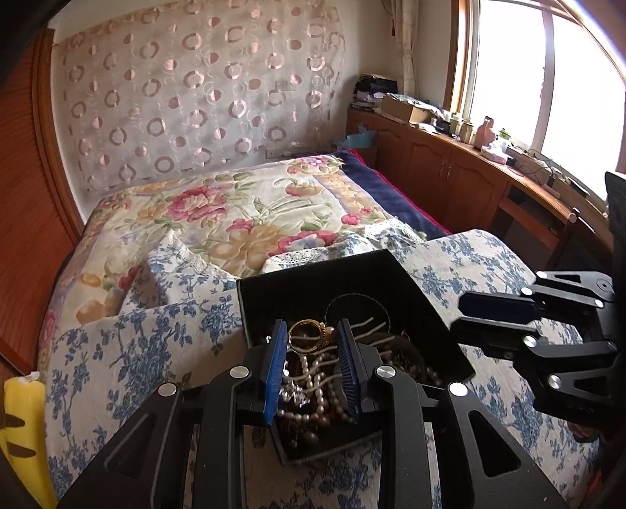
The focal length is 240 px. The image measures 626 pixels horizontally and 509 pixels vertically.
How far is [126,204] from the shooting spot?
2.765 ft

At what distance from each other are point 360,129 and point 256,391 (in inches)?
80.74

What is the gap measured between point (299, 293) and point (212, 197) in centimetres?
91.2

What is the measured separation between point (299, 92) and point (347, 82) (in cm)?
46.0

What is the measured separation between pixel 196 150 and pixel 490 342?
1.99 metres

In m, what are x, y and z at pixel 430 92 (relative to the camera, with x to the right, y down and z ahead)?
(0.948, -1.401, 1.392)

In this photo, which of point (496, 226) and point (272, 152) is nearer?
point (496, 226)

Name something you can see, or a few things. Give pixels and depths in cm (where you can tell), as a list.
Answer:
- floral quilt [243,211]: 86.2 cm
- yellow plush [24,431]
- black open box [309,279]: 18.5 cm
- gold ring [307,333]

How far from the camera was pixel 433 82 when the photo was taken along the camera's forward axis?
4.303 feet

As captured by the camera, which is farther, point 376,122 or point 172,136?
point 376,122

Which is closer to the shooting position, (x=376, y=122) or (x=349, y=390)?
(x=349, y=390)

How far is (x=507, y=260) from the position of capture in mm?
288

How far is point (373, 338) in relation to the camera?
0.18 metres

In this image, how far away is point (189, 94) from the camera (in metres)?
1.23

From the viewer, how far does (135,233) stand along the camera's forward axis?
2.421 feet

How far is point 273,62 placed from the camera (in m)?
1.30

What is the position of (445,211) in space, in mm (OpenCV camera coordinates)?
(822, -342, 1308)

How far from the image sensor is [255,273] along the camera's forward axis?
612mm
